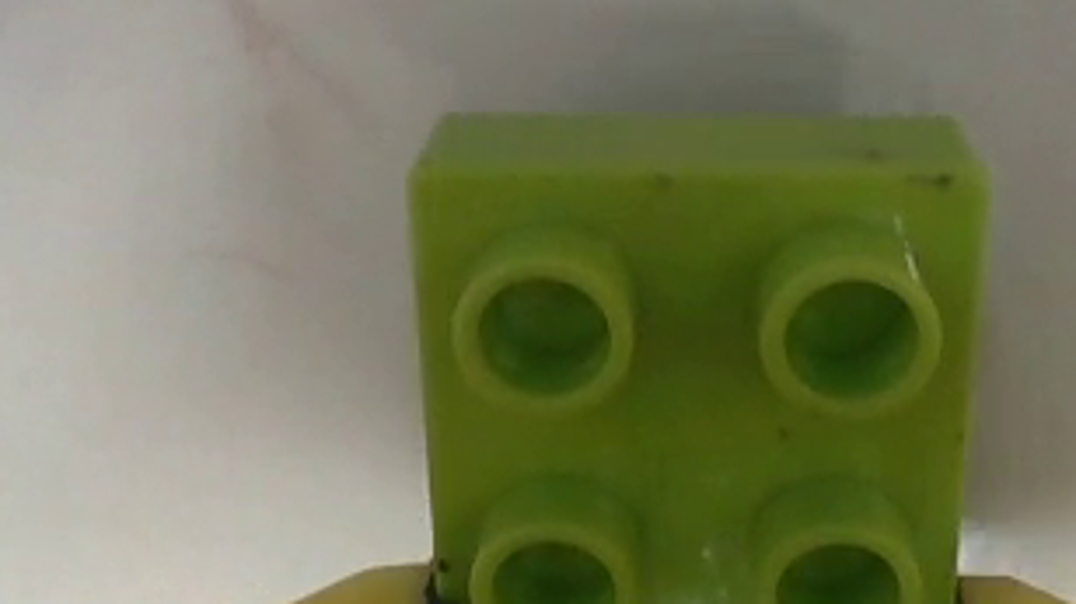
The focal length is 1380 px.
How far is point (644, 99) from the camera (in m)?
0.10
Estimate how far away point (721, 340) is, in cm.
7.8
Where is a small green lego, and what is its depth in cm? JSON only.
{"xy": [703, 326], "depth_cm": 7.8}
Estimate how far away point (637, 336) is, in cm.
7.8
